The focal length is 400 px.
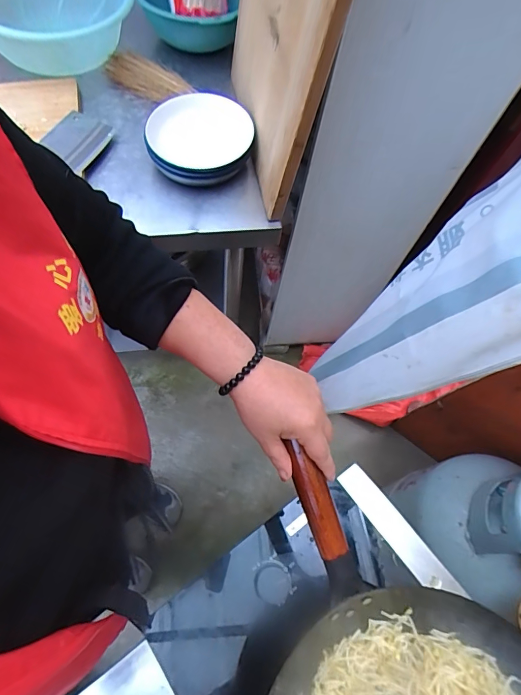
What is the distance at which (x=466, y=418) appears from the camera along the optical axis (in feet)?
3.185

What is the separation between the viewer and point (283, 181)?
0.676 metres

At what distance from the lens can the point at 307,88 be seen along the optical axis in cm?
53.8

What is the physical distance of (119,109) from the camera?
2.866 feet

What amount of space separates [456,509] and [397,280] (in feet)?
1.524

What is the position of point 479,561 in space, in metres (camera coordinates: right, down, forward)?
(0.395, 0.390, 0.762)

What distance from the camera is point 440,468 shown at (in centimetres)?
88.1

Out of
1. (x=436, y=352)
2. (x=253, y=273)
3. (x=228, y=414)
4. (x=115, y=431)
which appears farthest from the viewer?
(x=253, y=273)

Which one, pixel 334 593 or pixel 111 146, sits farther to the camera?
pixel 111 146

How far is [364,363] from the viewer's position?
3.297ft

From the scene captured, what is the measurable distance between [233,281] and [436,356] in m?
0.505

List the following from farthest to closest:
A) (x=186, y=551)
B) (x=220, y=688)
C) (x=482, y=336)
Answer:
(x=186, y=551) → (x=482, y=336) → (x=220, y=688)

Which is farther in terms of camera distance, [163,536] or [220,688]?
[163,536]

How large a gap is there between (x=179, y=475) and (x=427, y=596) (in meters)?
0.966

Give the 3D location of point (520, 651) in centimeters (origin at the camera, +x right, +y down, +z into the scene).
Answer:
(25.8, 30.4, 42.0)

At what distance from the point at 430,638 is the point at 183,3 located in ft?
4.144

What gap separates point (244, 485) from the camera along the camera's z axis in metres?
1.271

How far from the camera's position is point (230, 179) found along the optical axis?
78.9cm

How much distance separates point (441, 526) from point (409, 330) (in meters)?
0.389

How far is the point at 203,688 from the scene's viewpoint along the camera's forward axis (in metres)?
0.501

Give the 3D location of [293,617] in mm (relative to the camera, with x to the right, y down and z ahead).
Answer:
(45, 385, 580)

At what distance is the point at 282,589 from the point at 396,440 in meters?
0.890

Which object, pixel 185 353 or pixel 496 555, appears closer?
pixel 185 353
